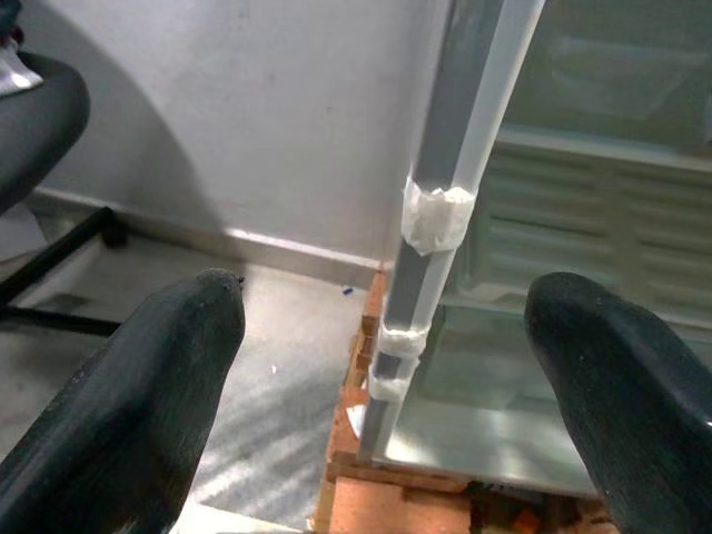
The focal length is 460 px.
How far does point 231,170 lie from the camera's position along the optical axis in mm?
821

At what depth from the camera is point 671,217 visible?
17.62 inches

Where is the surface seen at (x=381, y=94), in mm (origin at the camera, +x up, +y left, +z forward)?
(252, -32, 654)

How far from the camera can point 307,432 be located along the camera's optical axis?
0.780 meters

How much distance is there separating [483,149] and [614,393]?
0.138 metres

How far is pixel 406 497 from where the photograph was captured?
657 mm

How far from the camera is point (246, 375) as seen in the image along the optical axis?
82.9 centimetres

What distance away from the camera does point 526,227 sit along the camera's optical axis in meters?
0.422

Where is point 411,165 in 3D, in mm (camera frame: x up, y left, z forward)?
(48, -24, 212)

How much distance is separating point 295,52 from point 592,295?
2.134 ft

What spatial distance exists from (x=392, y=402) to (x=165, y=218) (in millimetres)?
742

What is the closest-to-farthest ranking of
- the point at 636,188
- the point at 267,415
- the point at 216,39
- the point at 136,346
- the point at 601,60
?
the point at 136,346, the point at 601,60, the point at 636,188, the point at 216,39, the point at 267,415

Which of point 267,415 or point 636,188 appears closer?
point 636,188

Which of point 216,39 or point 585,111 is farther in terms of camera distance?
point 216,39

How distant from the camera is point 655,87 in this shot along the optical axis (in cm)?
27.3

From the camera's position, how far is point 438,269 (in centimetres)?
24.6

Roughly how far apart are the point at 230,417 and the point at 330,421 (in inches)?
6.86

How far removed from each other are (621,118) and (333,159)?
533mm

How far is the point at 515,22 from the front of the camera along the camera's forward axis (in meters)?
0.148

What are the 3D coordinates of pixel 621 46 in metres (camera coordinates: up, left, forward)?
(0.130, -0.154, 0.262)

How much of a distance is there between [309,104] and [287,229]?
28.5cm

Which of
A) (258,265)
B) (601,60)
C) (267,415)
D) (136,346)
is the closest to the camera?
(136,346)

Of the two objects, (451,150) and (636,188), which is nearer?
(451,150)
